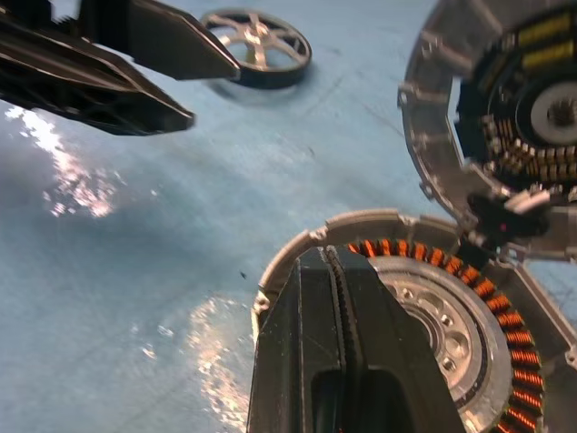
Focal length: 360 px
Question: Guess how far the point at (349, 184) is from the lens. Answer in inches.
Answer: 7.7

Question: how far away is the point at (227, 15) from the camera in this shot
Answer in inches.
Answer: 10.6

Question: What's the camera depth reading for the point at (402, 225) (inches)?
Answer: 5.5

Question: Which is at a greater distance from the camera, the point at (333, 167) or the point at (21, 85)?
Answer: point at (333, 167)

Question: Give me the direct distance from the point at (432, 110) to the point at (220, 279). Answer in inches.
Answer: 4.2

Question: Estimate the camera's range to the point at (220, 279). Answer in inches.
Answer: 6.2

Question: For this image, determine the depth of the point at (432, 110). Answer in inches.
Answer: 4.7

